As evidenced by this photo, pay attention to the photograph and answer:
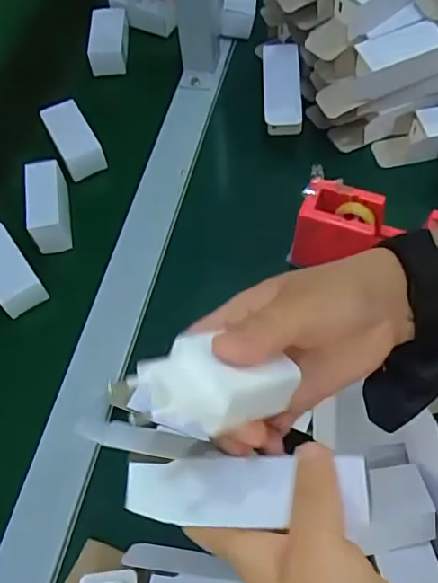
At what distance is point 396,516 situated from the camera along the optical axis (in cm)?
37.0

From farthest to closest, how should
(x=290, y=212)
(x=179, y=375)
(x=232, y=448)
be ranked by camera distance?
(x=290, y=212) → (x=232, y=448) → (x=179, y=375)

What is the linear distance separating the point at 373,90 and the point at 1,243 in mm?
413

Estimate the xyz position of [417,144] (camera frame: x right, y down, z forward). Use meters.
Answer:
(0.216, -0.159, 0.589)

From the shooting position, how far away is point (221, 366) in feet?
0.71

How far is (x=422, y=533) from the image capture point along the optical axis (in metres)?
0.36

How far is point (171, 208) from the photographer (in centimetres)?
75.9

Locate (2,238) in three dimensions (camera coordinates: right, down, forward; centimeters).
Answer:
(-21.9, -5.3, 55.7)

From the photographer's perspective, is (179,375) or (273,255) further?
(273,255)

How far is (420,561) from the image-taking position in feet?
1.16

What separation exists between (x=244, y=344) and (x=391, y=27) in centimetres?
48.8

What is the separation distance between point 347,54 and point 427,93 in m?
0.10

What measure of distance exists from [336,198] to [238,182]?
0.630ft

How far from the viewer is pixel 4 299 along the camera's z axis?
52.6cm

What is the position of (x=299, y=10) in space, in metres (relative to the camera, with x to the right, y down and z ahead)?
(0.090, -0.312, 0.622)

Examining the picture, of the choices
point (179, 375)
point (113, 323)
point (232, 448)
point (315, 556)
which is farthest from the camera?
point (113, 323)

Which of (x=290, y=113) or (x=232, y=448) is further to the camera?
(x=290, y=113)

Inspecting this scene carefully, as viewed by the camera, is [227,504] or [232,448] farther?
[232,448]

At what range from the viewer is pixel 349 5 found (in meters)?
0.56

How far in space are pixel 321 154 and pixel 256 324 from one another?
45.5 cm

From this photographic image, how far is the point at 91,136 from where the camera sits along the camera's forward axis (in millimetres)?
624

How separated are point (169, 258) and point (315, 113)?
0.25m

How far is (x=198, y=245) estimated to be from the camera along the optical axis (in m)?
0.71
